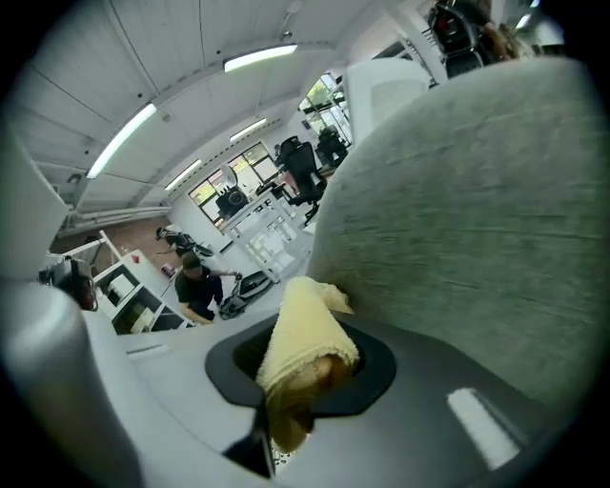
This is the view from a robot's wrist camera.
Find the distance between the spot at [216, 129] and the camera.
2709 mm
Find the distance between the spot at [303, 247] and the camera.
1736 mm
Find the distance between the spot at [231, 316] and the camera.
1395 mm
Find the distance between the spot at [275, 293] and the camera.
1342 mm
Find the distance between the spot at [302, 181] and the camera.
1684 mm
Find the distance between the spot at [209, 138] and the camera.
2703 mm
